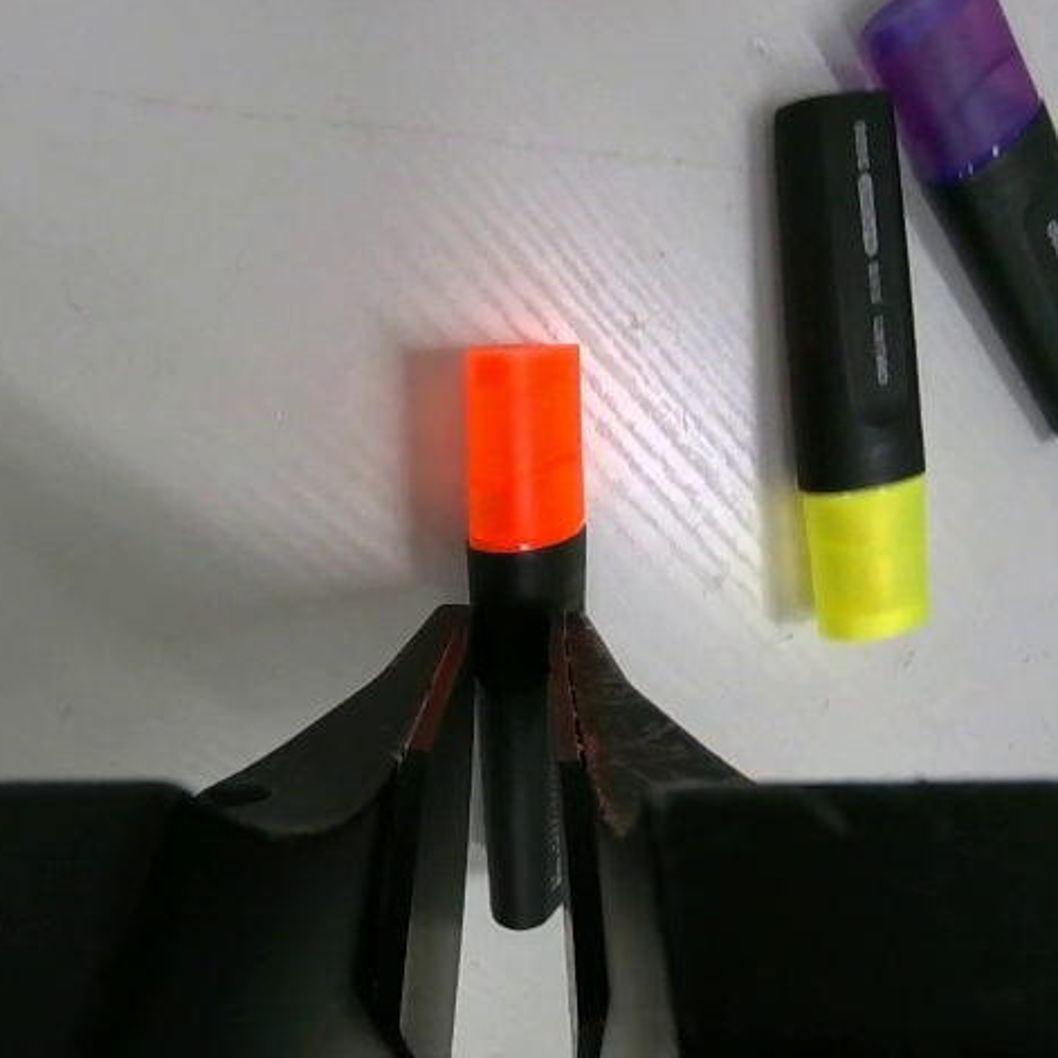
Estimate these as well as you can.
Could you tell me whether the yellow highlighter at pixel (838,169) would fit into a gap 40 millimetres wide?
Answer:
Yes.
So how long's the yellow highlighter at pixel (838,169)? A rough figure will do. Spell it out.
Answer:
One hundred three millimetres.
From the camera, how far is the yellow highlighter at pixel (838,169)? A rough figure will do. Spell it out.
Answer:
One hundred fifty-seven millimetres.
